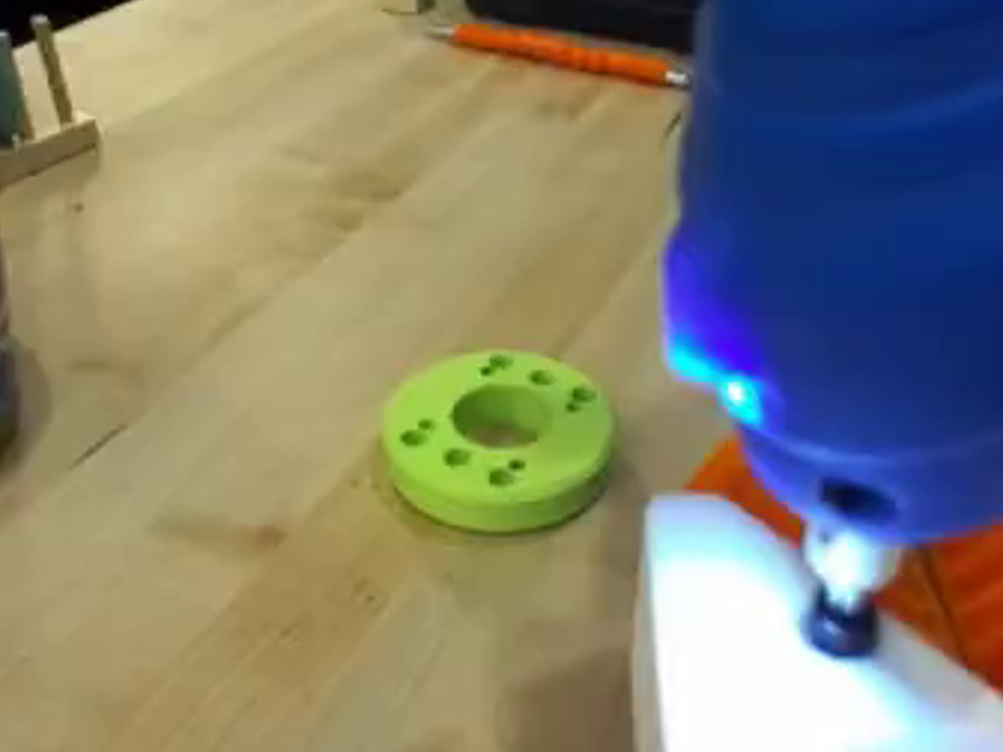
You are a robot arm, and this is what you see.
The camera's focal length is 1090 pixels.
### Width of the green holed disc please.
roughly 84 mm

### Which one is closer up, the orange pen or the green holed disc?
The green holed disc, it seems.

